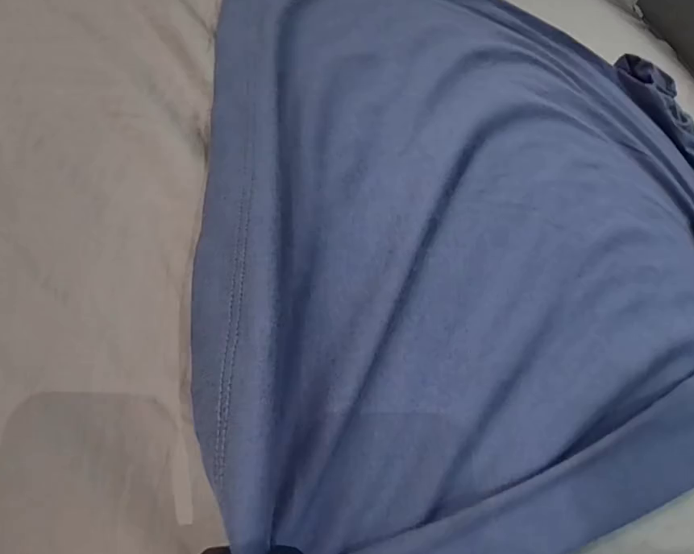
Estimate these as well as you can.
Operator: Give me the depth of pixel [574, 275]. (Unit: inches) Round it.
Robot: 9 in
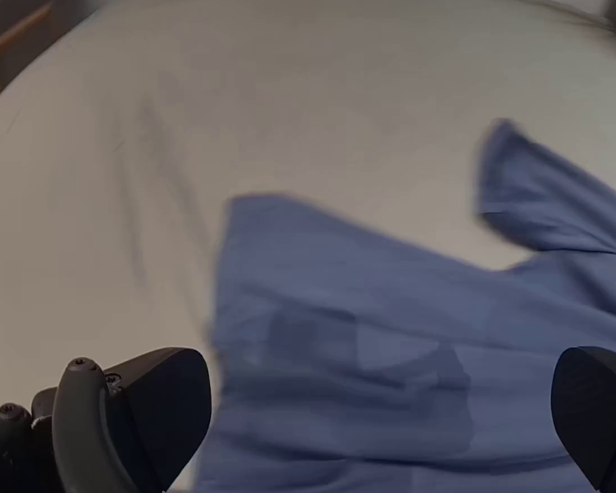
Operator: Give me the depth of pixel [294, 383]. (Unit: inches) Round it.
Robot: 7 in
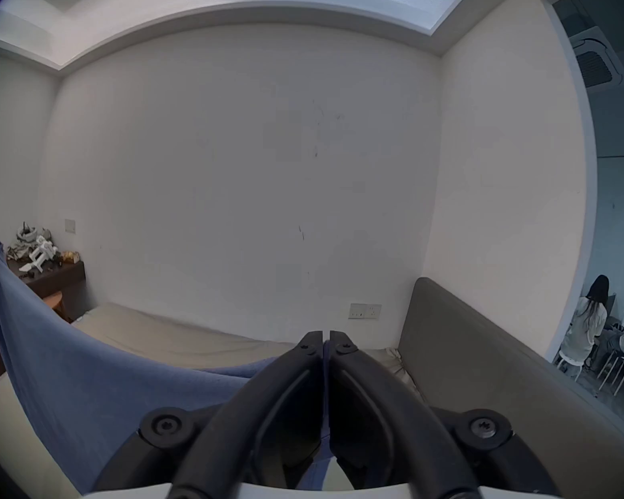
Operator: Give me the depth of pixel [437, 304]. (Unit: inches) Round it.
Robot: 35 in
